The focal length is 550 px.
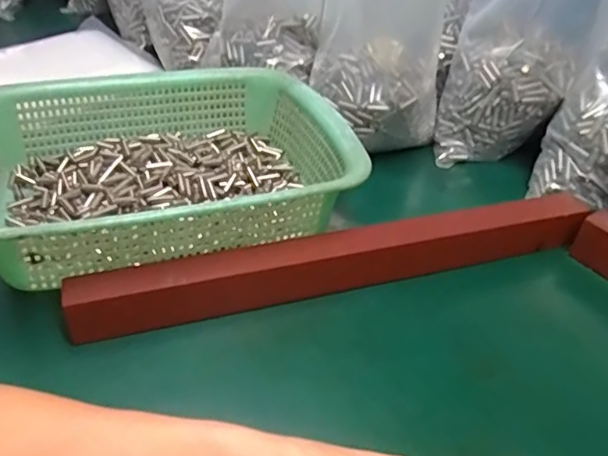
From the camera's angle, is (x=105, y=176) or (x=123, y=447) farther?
(x=105, y=176)

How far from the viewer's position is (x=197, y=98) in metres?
0.521

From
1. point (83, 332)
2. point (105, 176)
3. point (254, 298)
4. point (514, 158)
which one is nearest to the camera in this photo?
point (83, 332)

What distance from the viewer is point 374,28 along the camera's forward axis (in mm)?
537

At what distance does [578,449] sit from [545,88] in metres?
0.336

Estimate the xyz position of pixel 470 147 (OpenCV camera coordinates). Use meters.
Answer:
(0.163, -0.079, 0.554)

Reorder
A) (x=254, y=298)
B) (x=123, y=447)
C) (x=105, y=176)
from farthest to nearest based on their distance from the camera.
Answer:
(x=105, y=176), (x=254, y=298), (x=123, y=447)

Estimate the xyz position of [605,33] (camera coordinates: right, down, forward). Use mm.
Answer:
(247, -160, 469)

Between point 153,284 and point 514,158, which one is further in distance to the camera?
point 514,158

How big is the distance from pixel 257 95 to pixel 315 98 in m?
0.076

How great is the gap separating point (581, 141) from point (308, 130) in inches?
9.05

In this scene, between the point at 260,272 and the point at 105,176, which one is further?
the point at 105,176

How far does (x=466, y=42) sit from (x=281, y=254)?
31.9 cm

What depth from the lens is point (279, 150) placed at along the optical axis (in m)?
0.530

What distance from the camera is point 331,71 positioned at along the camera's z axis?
517mm

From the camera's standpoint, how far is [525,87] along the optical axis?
1.671 feet

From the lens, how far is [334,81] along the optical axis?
515 millimetres

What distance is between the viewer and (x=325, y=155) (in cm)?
45.7

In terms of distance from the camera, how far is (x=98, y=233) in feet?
1.125

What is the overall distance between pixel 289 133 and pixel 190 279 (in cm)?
21.1

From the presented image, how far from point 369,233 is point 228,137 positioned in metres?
0.204

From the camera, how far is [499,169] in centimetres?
55.7

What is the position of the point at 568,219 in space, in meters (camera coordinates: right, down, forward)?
(0.208, -0.007, 0.447)
